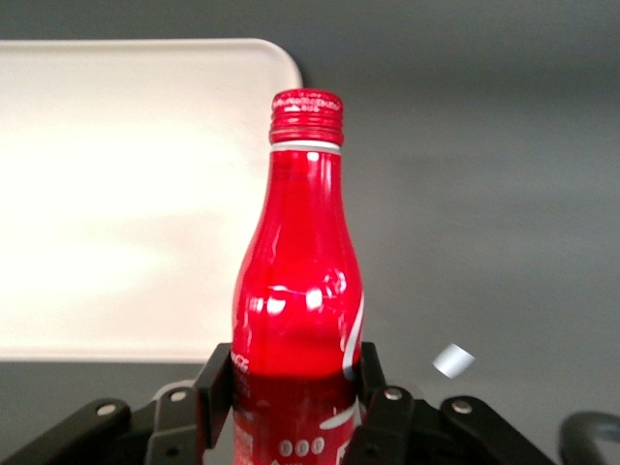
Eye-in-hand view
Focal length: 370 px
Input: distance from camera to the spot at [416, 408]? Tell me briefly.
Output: Its depth is about 10.7 cm.
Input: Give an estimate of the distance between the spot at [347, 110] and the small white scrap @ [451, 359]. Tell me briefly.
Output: About 24.5 cm apart.
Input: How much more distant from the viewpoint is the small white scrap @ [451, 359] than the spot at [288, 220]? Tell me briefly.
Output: My estimate is 21.8 cm.
